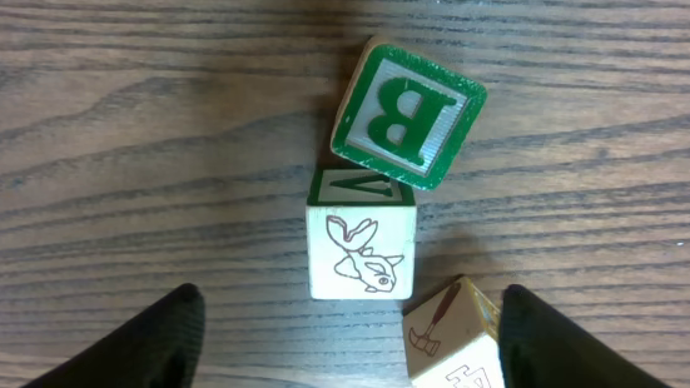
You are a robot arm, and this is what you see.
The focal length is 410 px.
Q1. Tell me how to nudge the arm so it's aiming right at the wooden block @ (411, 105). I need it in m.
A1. 0.017 m right / 0.042 m up

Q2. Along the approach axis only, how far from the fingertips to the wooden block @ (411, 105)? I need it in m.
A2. 0.022 m

